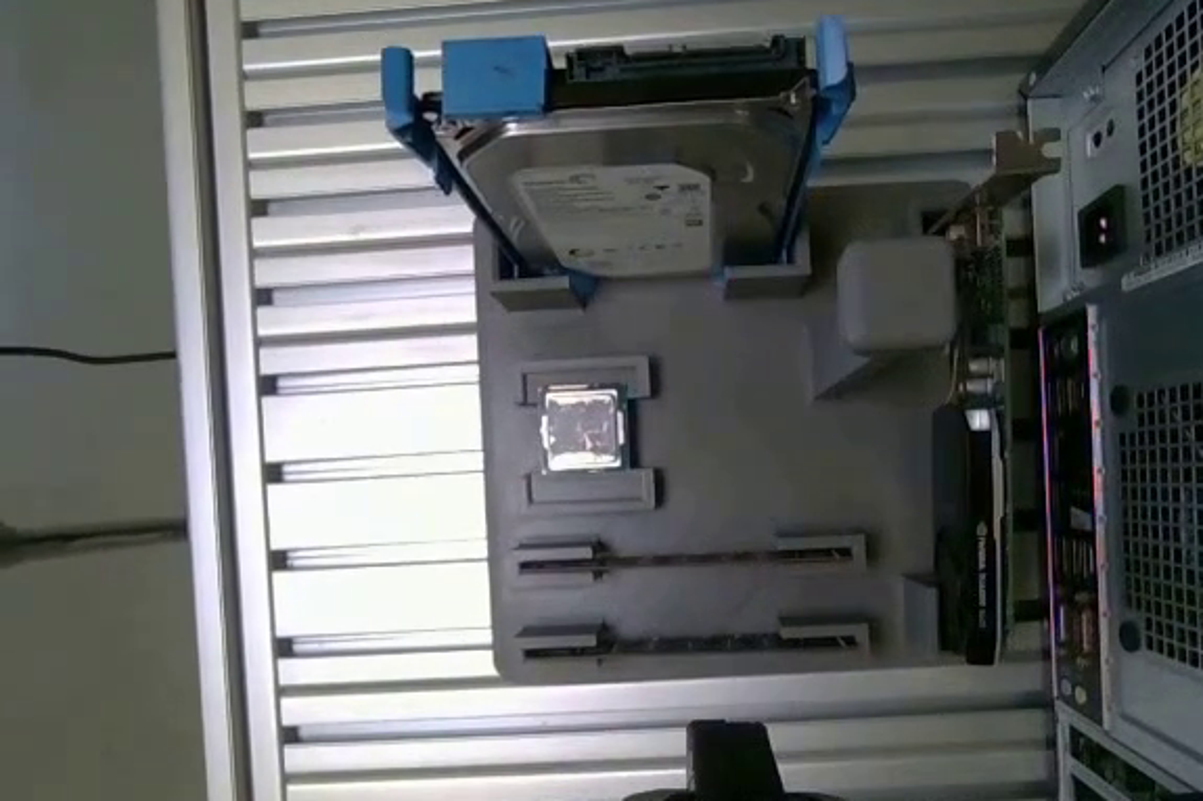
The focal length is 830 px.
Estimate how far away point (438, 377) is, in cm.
36.3
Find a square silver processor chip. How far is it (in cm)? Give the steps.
Pixel: (582, 419)
Edge pixels: (540, 429), (626, 429)
Size in the image = 626 − 540 = 86 px
True size ≈ 3.5 cm
Distance = focal length × true size / size in the image = 830 × 3.5 / 86 = 33.8 cm
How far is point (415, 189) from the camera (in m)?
0.363
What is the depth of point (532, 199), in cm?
25.6
